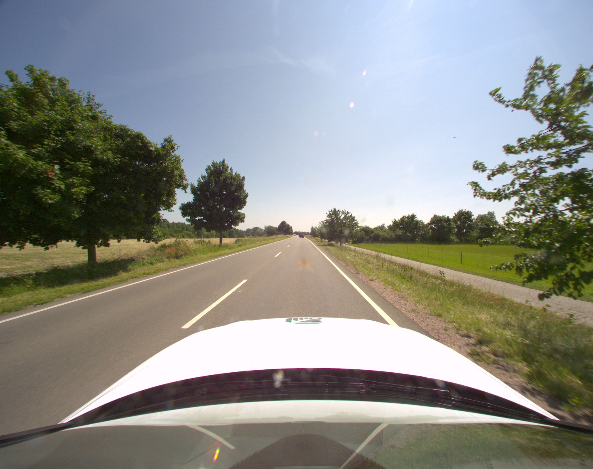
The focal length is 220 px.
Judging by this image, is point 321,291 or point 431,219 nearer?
point 321,291

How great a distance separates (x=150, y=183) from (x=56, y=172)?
103 inches

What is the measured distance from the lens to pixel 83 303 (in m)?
5.17

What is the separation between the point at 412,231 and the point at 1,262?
204ft

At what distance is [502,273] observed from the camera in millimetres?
14194

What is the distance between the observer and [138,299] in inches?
211

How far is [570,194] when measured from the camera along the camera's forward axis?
10.1 ft

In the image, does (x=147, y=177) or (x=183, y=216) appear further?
(x=183, y=216)

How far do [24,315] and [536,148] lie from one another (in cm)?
973

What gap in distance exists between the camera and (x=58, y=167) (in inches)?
314

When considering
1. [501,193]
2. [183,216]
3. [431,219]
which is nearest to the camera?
[501,193]

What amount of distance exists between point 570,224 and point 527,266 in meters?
0.93

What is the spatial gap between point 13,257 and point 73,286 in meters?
18.2

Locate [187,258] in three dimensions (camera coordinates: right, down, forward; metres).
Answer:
(-7.03, 1.57, 13.86)

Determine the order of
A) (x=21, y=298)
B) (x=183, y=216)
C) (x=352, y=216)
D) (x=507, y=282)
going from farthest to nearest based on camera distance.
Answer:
1. (x=352, y=216)
2. (x=183, y=216)
3. (x=507, y=282)
4. (x=21, y=298)

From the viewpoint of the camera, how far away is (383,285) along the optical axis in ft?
22.0

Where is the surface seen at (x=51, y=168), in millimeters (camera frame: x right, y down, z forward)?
(-7441, -1913, 6629)

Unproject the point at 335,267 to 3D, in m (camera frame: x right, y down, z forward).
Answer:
(1.58, 1.53, 10.11)

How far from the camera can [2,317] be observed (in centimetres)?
423

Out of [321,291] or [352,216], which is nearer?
[321,291]

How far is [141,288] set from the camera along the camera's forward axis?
6.40 m

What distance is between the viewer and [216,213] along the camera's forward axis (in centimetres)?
2218

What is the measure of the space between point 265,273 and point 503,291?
9.41 meters
